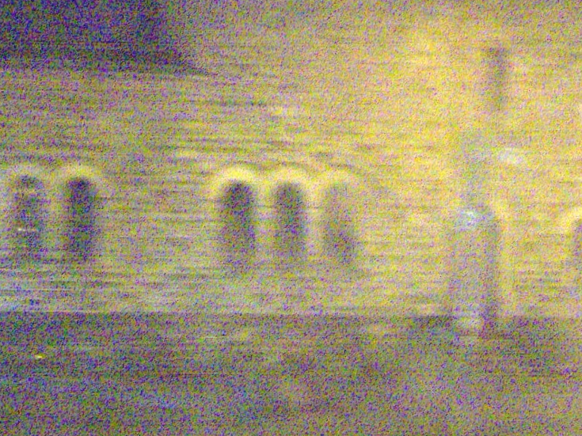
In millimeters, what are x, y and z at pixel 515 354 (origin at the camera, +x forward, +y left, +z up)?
(15633, -4510, -2651)

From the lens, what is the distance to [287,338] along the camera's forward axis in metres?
15.7

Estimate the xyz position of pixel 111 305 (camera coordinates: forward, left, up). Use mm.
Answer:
(15461, 3615, -1673)

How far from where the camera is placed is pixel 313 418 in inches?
386

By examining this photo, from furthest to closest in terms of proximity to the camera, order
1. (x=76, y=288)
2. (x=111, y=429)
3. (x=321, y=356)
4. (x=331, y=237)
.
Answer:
1. (x=331, y=237)
2. (x=76, y=288)
3. (x=321, y=356)
4. (x=111, y=429)

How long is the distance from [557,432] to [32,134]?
11.4 meters

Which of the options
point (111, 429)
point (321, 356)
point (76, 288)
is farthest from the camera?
point (76, 288)

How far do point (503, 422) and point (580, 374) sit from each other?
260 inches

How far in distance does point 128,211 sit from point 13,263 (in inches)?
98.0

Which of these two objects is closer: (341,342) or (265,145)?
(341,342)

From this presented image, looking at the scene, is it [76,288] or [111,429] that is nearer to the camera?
[111,429]

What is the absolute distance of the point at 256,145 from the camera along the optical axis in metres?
16.2

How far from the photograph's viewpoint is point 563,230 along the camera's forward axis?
700 inches

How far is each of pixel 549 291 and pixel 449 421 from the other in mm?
8838

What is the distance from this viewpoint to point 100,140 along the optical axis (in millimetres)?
15768

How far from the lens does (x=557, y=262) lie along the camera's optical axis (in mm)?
17721

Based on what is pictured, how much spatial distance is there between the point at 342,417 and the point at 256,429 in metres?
1.29

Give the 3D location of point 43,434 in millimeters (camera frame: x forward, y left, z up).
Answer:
(8398, 2754, -2299)

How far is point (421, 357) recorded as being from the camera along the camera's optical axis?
15.7 metres

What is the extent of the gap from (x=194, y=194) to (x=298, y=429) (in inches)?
301

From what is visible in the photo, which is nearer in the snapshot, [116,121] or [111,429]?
[111,429]

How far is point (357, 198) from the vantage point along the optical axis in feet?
53.6

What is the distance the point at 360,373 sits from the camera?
45.7 ft
